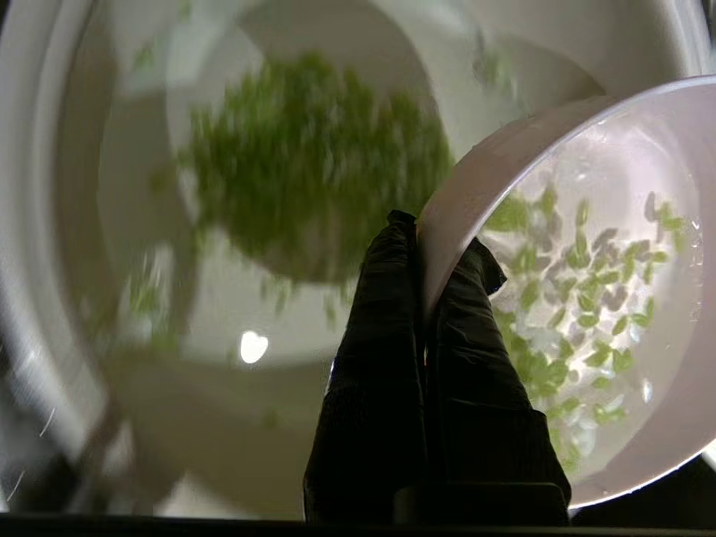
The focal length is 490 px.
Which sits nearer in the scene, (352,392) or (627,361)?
(352,392)

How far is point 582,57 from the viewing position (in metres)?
0.214

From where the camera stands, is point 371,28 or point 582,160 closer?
point 582,160

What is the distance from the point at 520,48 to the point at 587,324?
0.424ft

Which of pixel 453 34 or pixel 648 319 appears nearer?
pixel 648 319

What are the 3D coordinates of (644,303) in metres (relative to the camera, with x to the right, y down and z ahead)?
(0.104, 0.013, 0.173)

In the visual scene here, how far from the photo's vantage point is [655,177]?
15.5 cm

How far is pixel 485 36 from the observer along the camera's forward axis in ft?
0.713

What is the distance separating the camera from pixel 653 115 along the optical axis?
0.454 feet

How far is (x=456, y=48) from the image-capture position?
0.729 feet

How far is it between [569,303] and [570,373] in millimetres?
28

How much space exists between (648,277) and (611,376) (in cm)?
3.9

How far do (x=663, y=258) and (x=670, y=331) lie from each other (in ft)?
0.098

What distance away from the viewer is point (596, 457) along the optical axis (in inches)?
6.91

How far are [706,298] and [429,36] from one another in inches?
6.17

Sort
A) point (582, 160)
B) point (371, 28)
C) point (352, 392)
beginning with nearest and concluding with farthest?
point (352, 392) → point (582, 160) → point (371, 28)

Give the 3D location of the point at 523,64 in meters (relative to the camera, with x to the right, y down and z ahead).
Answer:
(0.076, -0.094, 0.222)

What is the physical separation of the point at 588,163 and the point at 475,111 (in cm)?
9.8

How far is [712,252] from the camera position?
0.165 metres

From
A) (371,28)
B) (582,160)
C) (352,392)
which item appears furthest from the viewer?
(371,28)

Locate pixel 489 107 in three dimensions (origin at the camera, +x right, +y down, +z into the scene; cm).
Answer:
(6.5, -7.9, 23.8)

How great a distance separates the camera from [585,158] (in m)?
0.148

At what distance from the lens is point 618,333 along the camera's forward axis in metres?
0.174
